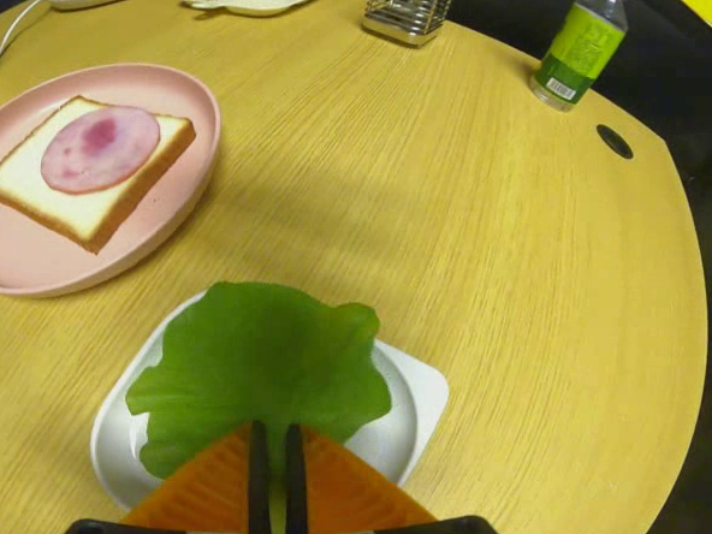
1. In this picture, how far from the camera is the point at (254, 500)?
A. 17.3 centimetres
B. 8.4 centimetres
B. 8.4 centimetres
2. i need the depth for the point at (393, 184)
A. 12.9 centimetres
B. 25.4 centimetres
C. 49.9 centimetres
B. 25.4 centimetres
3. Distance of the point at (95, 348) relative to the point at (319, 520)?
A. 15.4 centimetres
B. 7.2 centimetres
A. 15.4 centimetres
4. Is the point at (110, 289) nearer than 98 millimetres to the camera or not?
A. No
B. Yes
A. No
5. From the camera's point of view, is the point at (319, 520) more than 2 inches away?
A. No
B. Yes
B. Yes
